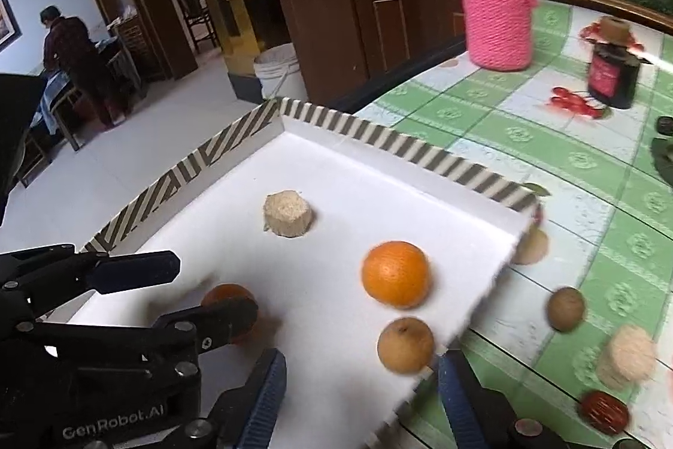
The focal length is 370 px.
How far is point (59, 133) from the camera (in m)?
2.669
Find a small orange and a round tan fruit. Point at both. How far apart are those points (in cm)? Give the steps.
Small orange: at (395, 275), depth: about 17.3 cm
Round tan fruit: at (405, 346), depth: about 15.2 cm
Offset across the image: about 2.9 cm
Depth offset = 17.3 - 15.2 = 2.1 cm
Distance = sqrt(offset across the image^2 + depth offset^2) = sqrt(2.9^2 + 2.1^2) = 3.6 cm
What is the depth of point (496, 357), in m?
0.169
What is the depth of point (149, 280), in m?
0.180
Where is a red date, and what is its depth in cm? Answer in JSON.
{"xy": [597, 408], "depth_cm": 12.8}
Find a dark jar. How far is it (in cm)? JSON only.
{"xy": [614, 67], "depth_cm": 25.8}
